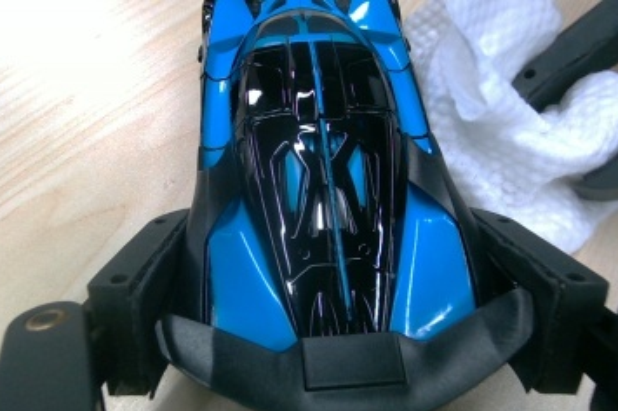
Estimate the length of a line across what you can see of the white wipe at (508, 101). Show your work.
Physical size: about 6.5 cm
Opposite edges: (404, 26), (596, 166)
Size in pixels = sqrt((596 - 404)^2 + (166 - 26)^2) = 238 px
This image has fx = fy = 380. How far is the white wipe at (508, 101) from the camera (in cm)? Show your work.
Distance from the camera = focal length * physical size / size in pixels = 380 * 6.5 / 238 = 10.4 cm
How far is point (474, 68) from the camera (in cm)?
9.5
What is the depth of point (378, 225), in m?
0.07
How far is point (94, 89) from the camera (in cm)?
14.1
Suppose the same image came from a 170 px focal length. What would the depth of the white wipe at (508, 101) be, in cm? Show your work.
Distance from the camera = focal length * physical size / size in pixels = 170 * 6.5 / 238 = 4.6 cm
